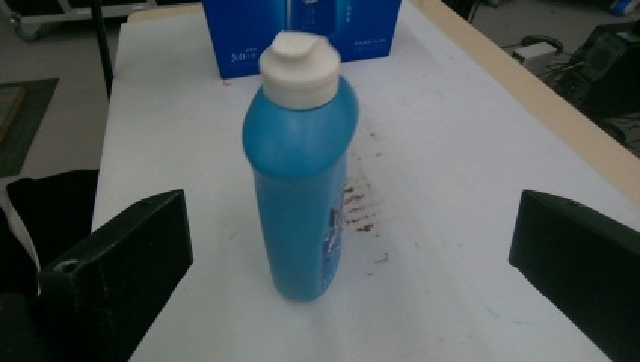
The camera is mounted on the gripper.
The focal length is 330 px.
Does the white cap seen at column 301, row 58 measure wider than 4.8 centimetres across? no
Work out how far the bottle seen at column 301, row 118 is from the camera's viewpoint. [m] 0.136 metres
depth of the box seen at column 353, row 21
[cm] 42.8 centimetres
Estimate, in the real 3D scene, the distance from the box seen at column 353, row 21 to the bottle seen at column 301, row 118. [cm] 34.8 centimetres
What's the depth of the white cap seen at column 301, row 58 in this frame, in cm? 12.5 centimetres
